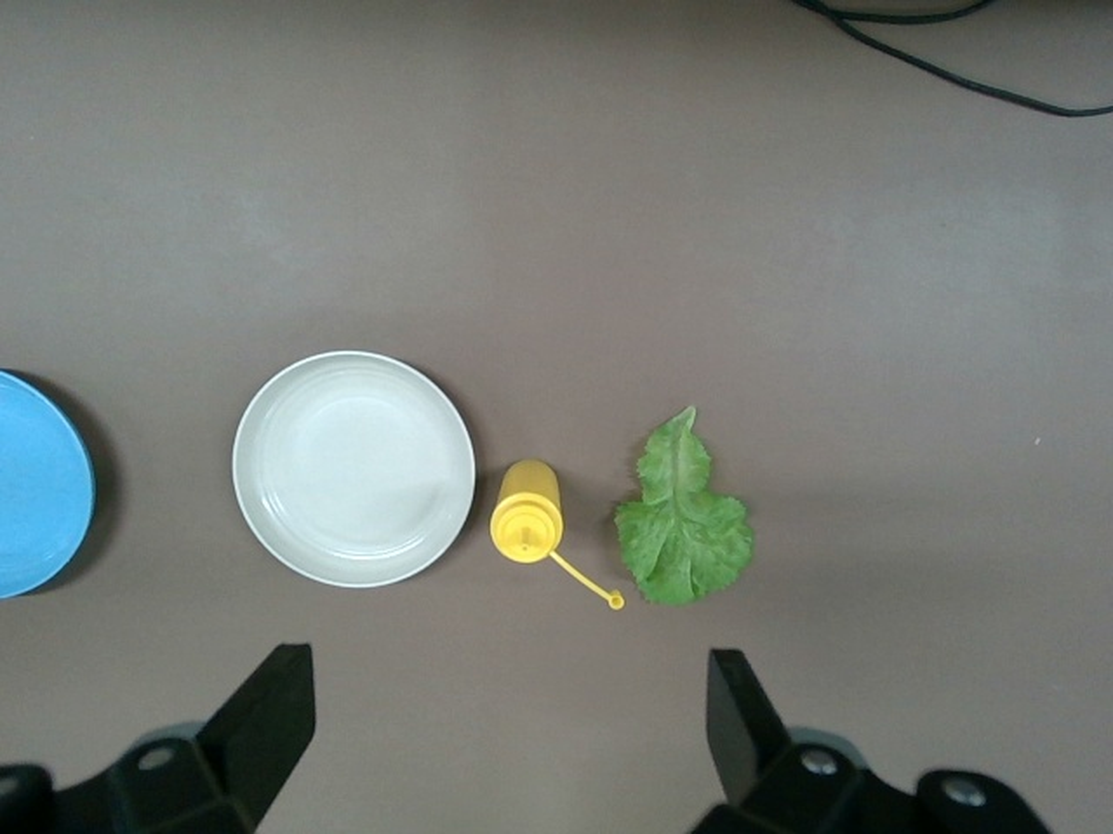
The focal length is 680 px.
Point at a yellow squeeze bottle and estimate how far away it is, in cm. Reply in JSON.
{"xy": [526, 509], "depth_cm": 43.7}
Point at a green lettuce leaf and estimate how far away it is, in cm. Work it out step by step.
Pixel: (684, 522)
Edge pixels: (641, 453), (714, 592)
Size in the image = √((714 - 641)² + (592 - 453)²) = 157 px
Real size ≈ 14.0 cm
Distance from the camera = focal length × real size / size in the image = 680 × 14.0 / 157 = 60.6 cm
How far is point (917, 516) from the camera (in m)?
0.595
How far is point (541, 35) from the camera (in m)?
0.537
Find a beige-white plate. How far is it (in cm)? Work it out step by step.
Pixel: (353, 468)
Edge pixels: (267, 382), (440, 555)
Size in the image = √((440 - 267)² + (555 - 382)²) = 245 px
Real size ≈ 19.9 cm
Distance from the camera = focal length × real size / size in the image = 680 × 19.9 / 245 = 55.2 cm
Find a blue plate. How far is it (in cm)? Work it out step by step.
Pixel: (33, 483)
Edge pixels: (48, 398), (48, 581)
Size in the image = 581 - 398 = 183 px
Real size ≈ 15.2 cm
Distance from the camera = focal length × real size / size in the image = 680 × 15.2 / 183 = 56.5 cm
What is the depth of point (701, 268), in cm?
56.3
